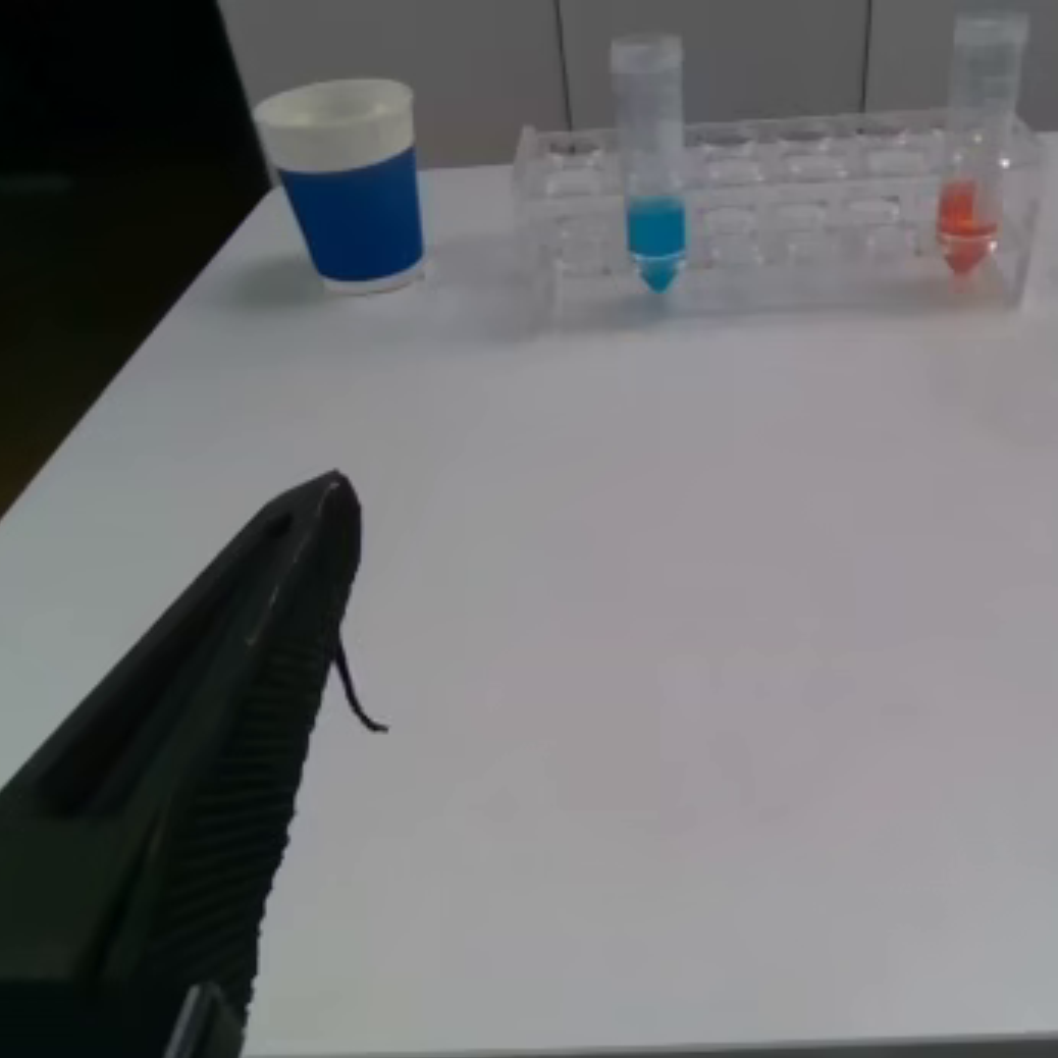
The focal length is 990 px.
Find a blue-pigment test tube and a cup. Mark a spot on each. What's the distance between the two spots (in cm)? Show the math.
Blue-pigment test tube: at (643, 50), depth ≈ 42.1 cm
Cup: at (337, 126), depth ≈ 46.0 cm
Gap in the image plane ≈ 14.4 cm
Depth gap = 46.0 - 42.1 = 3.9 cm
Distance = sqrt(gap in the image plane^2 + depth gap^2) = sqrt(14.4^2 + 3.9^2) = 14.9 cm
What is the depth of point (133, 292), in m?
2.39
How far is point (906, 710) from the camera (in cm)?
28.7
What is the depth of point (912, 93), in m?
1.27
